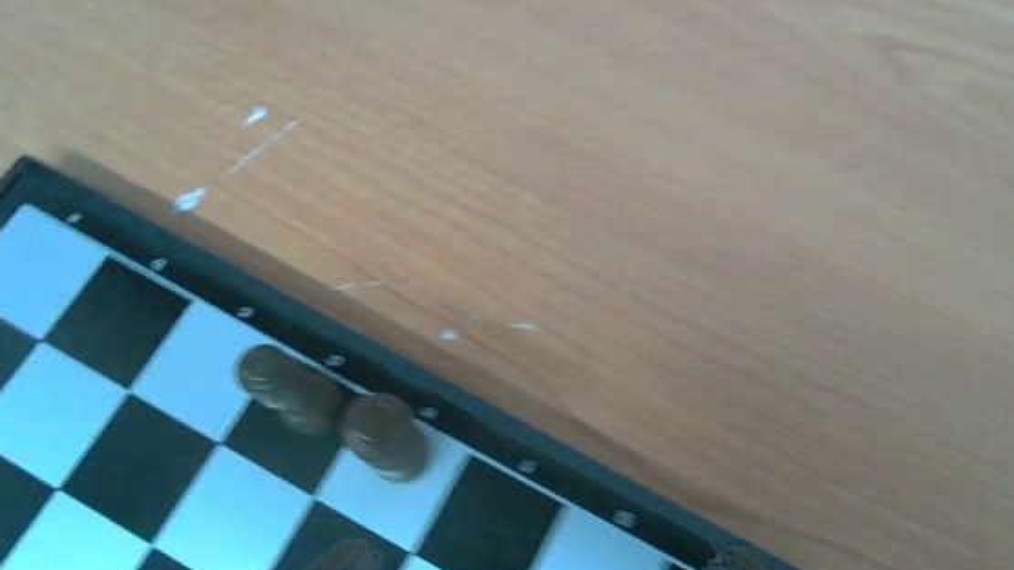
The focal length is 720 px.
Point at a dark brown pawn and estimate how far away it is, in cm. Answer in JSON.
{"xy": [307, 399], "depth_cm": 18.3}
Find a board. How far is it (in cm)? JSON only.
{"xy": [136, 499], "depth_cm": 19.6}
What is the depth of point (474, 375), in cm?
22.8
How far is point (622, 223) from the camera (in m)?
0.246
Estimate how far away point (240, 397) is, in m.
0.205
